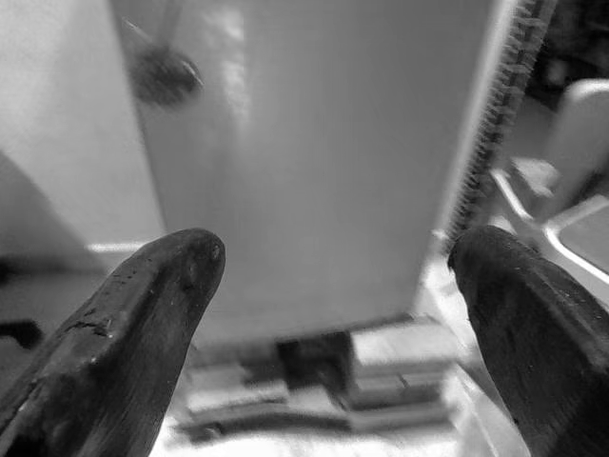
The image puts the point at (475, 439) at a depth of 784 mm.
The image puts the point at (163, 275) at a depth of 71 mm.
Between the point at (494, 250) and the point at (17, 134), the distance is 1102 mm.
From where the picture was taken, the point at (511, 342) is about 76 mm away.
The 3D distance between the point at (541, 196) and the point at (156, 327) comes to 1019 mm.
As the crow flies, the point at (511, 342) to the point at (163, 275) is 70 mm.
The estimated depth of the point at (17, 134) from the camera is 894 mm.
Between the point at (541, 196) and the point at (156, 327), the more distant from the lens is the point at (541, 196).
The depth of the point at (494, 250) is 85 mm.
